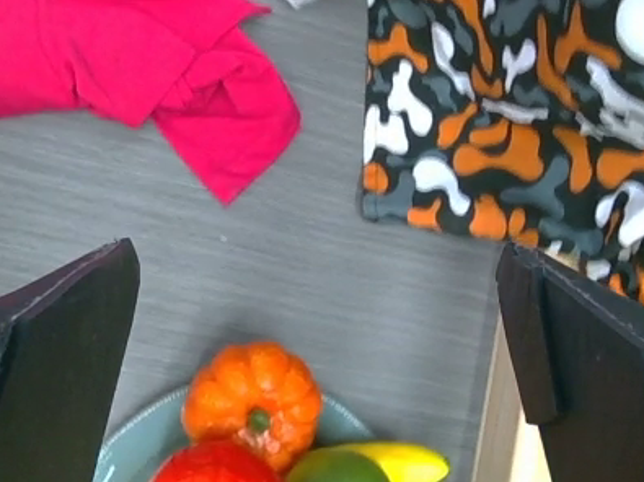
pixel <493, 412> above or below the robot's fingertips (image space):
Below
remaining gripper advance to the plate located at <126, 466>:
0.034 metres
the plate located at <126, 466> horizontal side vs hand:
Left
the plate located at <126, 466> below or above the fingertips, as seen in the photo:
Below
